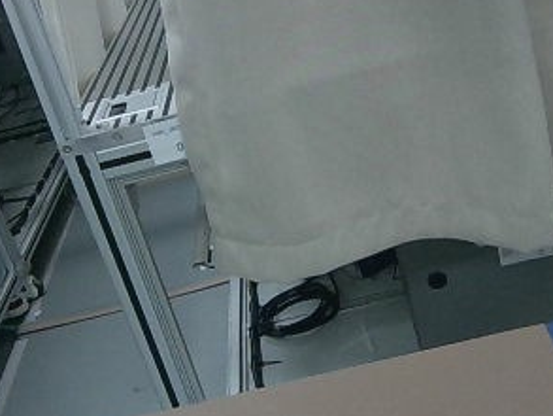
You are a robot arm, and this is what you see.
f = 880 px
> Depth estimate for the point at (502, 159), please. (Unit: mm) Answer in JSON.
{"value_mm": 992}
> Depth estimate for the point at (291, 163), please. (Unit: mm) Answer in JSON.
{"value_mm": 1027}
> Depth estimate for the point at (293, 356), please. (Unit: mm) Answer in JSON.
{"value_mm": 1775}
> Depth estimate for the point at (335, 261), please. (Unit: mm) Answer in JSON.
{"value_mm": 1089}
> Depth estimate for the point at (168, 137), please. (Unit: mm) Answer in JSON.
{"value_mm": 1032}
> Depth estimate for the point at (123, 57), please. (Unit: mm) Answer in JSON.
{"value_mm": 1311}
